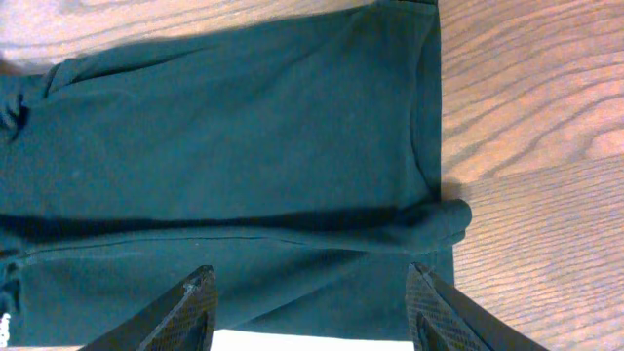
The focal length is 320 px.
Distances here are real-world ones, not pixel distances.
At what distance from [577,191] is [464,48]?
14.4 cm

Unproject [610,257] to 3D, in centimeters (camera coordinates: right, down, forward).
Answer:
(23.5, 6.5, 24.4)

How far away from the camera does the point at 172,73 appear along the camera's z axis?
28.9 centimetres

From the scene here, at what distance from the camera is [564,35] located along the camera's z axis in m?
0.245

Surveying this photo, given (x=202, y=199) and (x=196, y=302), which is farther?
(x=202, y=199)

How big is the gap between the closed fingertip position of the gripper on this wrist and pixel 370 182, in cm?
18.2

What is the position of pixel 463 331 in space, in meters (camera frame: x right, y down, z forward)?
(0.030, 0.031, 0.061)

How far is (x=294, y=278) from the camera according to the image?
0.909ft

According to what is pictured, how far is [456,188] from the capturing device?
0.259 metres

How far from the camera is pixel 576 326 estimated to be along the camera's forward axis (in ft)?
0.818

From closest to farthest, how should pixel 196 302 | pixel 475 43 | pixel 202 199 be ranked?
pixel 196 302, pixel 475 43, pixel 202 199

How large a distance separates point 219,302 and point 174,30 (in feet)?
0.829

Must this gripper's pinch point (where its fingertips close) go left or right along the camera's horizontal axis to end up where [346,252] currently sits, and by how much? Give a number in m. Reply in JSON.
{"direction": "right", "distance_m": 0.032}

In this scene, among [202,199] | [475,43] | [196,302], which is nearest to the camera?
[196,302]

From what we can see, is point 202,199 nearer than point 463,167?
No

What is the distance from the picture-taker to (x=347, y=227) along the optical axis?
271 mm

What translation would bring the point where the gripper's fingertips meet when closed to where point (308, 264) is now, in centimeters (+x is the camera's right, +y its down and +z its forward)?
(0.0, 4.4, 18.1)

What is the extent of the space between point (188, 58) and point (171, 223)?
153 mm

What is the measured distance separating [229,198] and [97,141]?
0.143 meters

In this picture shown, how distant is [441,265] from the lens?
26.2 centimetres

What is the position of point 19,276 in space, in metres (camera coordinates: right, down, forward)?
(-0.285, 0.101, 0.309)

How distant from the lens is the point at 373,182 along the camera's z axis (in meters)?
0.267

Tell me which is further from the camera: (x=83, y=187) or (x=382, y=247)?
(x=83, y=187)

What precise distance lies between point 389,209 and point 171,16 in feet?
0.861

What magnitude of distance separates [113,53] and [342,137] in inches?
9.07

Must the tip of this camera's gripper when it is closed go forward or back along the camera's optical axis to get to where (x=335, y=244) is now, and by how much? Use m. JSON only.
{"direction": "forward", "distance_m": 0.171}

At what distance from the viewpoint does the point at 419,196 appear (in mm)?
261
